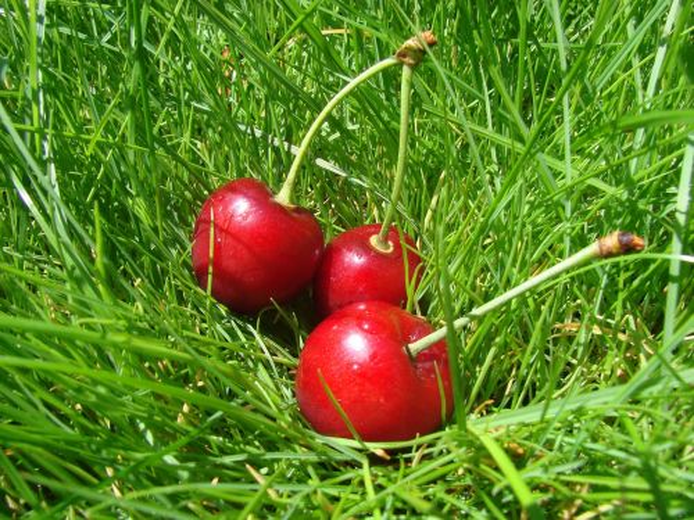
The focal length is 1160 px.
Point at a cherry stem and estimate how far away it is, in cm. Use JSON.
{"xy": [576, 260], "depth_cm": 16.3}
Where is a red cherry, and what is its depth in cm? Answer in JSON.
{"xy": [372, 375], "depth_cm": 17.9}
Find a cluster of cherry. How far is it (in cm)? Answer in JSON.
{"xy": [351, 290], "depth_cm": 20.2}
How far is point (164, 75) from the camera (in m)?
0.23
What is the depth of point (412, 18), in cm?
24.5
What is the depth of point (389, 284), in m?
0.20
